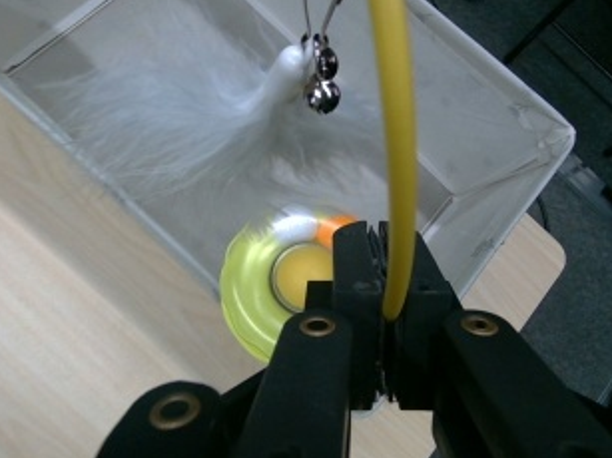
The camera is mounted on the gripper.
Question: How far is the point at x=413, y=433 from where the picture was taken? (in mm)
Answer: About 459 millimetres.

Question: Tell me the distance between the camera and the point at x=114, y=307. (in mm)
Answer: About 451 millimetres.

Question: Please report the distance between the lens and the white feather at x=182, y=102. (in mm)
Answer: About 495 millimetres.

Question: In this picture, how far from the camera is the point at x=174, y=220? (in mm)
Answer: About 468 millimetres.

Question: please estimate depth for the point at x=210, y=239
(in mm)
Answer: About 468 millimetres.

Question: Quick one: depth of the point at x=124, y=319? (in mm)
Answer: About 450 millimetres.

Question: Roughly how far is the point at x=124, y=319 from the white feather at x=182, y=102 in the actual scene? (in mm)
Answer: About 243 millimetres.

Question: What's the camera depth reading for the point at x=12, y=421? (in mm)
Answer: About 422 millimetres.

